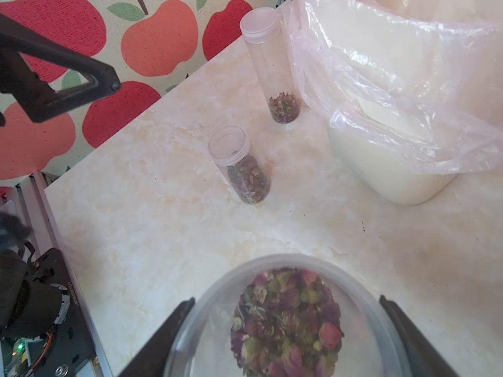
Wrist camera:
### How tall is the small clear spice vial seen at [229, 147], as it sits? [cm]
11.6

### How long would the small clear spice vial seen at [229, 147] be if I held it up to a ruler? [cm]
12.4

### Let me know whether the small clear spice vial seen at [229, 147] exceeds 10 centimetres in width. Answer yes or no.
No.

